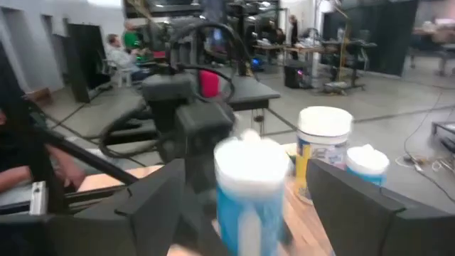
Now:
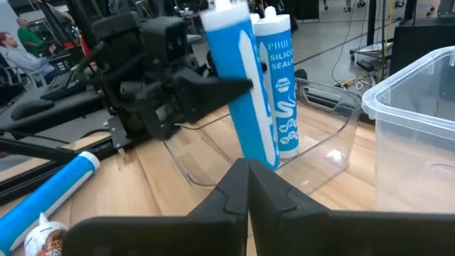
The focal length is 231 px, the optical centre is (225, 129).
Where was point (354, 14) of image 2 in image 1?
[446, 81]
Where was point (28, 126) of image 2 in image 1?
[116, 138]
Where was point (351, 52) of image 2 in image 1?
[434, 124]
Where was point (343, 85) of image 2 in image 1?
[415, 161]
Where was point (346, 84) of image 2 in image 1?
[420, 161]
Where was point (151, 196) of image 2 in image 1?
out of view
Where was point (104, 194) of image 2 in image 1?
hidden
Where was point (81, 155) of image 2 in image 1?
hidden
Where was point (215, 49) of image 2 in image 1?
hidden
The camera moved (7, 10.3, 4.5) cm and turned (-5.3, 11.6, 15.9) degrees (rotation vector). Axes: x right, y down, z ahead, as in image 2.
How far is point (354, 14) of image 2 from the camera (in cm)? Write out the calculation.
Match in image 1: (446, 81)
Lens distortion: small
Without the rotation = (446, 81) rotated by (5.3, -11.6, -15.9) degrees = (355, 20)
Disparity in y = 20 − 14 = 6 px, too small to triangulate
Depth ≈ 468.9 cm
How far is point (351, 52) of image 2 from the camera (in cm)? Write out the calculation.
Match in image 1: (434, 124)
Lens distortion: small
Without the rotation = (434, 124) rotated by (5.3, -11.6, -15.9) degrees = (354, 61)
Disparity in y = 61 − 52 = 9 px, too small to triangulate
Depth ≈ 293.9 cm
